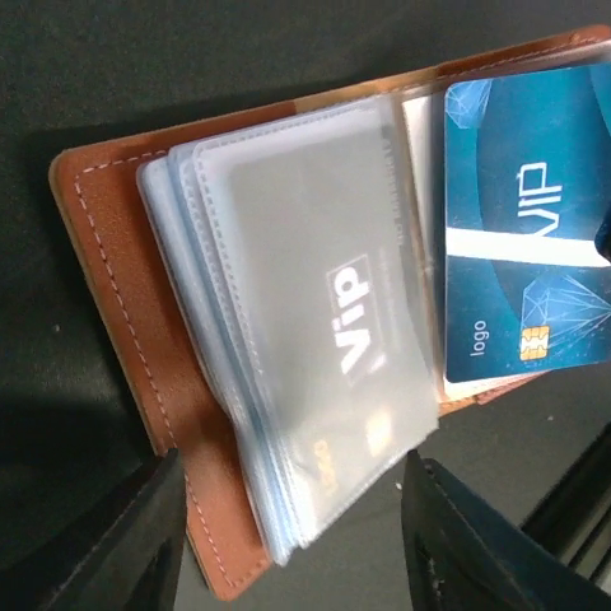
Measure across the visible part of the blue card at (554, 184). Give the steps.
Real size: about 8.3 cm
Opposite edges: (554, 70), (554, 368)
Apparent size = 368 - 70 = 298 px
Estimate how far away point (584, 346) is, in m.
0.15
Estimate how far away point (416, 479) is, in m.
0.09
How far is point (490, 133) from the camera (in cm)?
12.2
